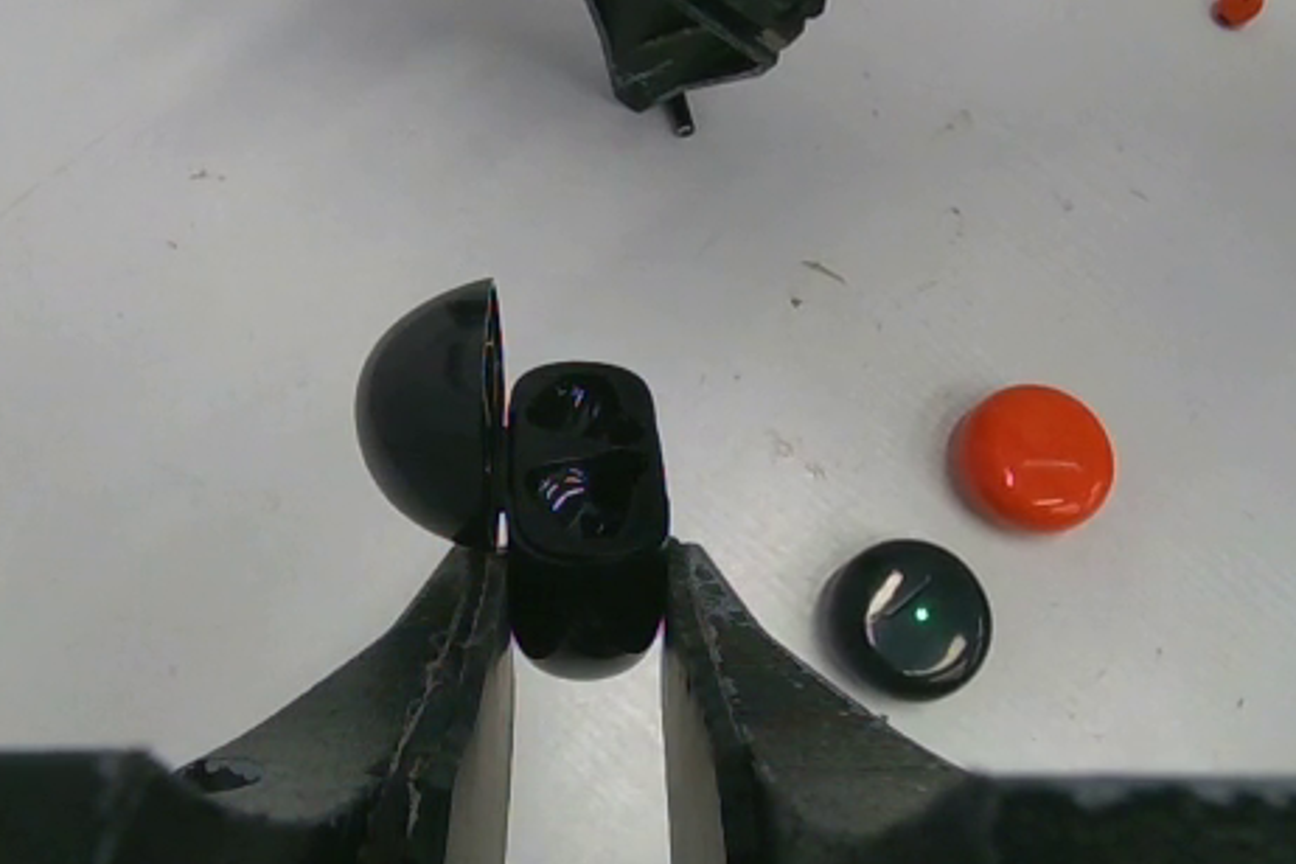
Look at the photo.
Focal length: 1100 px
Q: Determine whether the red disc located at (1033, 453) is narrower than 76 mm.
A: yes
